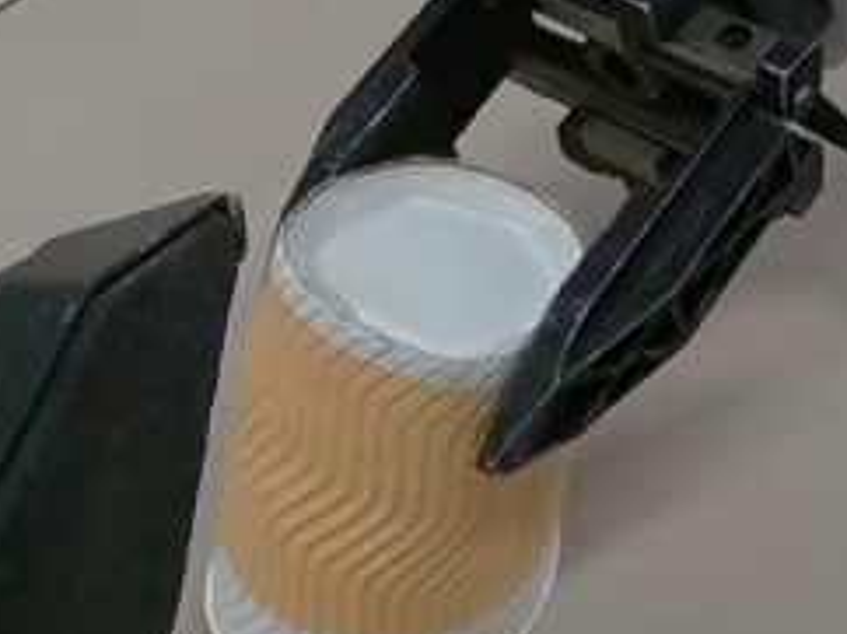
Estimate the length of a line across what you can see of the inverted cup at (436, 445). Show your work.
Physical span: about 5.8 cm
Edges: (236, 414), (564, 466)
Span in pixels = sqrt((564 - 236)^2 + (466 - 414)^2) = 332 px
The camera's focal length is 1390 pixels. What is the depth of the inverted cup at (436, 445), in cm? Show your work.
Depth = focal length * physical span / span in pixels = 1390 * 5.8 / 332 = 24.3 cm
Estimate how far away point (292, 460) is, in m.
0.231
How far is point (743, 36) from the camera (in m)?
0.245
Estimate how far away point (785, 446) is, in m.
0.313
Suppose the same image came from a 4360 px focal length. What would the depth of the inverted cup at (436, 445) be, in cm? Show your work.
Depth = focal length * physical span / span in pixels = 4360 * 5.8 / 332 = 76.2 cm
